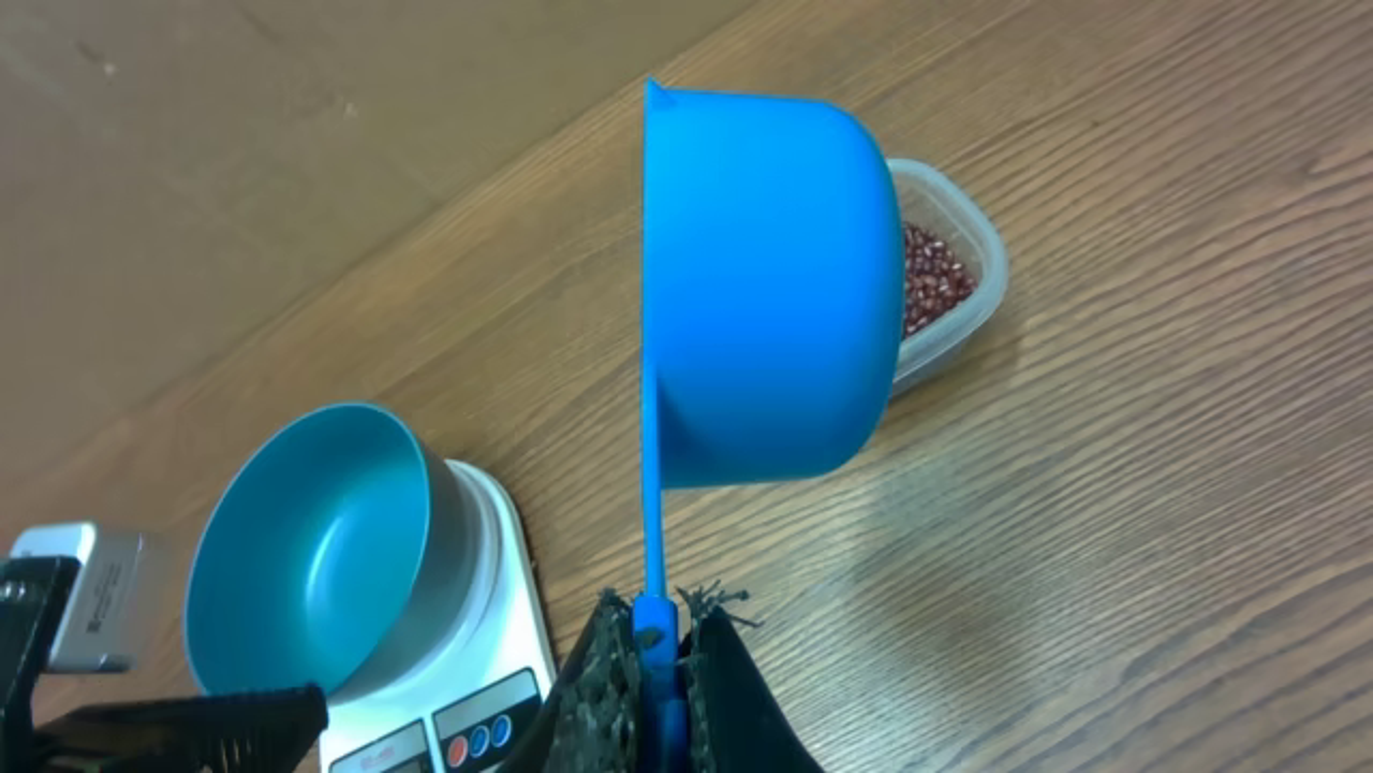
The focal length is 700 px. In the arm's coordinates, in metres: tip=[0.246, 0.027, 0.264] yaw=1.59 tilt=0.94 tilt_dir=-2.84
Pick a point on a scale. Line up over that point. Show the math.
Scale: at (440, 720)
Where the gripper would land: (892, 700)
Offset right in the image ≈ -0.243 m
Offset up in the image ≈ -0.009 m
Image right, in the arm's axes = (cos(yaw), sin(yaw)) = (cos(1.59), sin(1.59)) = (-0.019, 1.000)
Image up, in the arm's axes = (-sin(yaw), cos(yaw)) = (-1.000, -0.019)
Move = offset right × image right + offset up × image up = -0.243 × (-0.019, 1.000) + (-0.009) × (-1.000, -0.019) = (0.014, -0.243) m
Goal = tip + move = (0.246, 0.027) + (0.014, -0.243) = (0.260, -0.216) m
Distance to move = √(0.014² + (-0.243)²) = 0.243 m
Lined up before moving (within 0.02 m)? 0.243 ≥ 0.02, so no
